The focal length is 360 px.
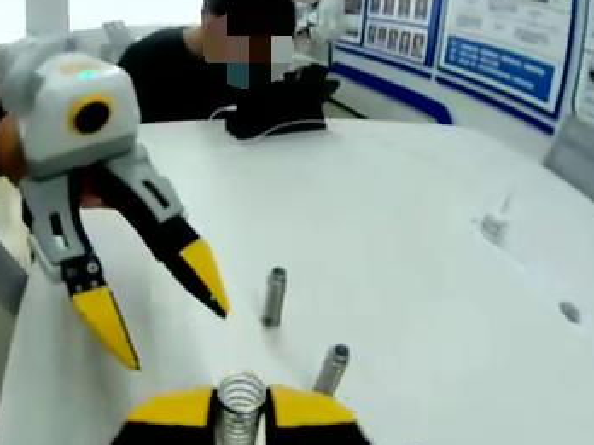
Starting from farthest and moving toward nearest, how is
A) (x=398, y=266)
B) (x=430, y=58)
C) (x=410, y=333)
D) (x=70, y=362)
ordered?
(x=430, y=58), (x=398, y=266), (x=410, y=333), (x=70, y=362)

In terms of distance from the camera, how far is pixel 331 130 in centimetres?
79.4

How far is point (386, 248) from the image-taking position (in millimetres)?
420

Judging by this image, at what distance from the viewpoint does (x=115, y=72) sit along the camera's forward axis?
6.78 inches

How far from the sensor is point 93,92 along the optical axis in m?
0.162

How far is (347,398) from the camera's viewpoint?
9.61 inches

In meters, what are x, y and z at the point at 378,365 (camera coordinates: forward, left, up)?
(0.273, -0.069, -0.116)

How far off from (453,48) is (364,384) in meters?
2.877

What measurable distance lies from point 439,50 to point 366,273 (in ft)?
9.353

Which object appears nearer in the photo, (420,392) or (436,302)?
(420,392)

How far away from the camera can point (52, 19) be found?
3144mm

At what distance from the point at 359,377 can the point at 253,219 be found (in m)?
0.239

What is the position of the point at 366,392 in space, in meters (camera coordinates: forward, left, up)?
(0.250, -0.056, -0.129)

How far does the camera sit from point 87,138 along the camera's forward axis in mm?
180

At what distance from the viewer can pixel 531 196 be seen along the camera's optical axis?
2.138 ft

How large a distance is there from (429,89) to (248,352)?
119.60 inches

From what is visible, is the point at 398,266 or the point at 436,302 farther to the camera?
the point at 398,266

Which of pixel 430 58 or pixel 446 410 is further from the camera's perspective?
pixel 430 58

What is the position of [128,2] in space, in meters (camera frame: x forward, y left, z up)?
(3.457, 1.963, 2.741)

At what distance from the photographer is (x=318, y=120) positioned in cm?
76.9

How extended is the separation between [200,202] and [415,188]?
35.0 centimetres

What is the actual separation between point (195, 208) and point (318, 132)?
1.351 feet

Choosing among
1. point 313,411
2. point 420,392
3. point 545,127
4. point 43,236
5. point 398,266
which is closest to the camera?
point 313,411
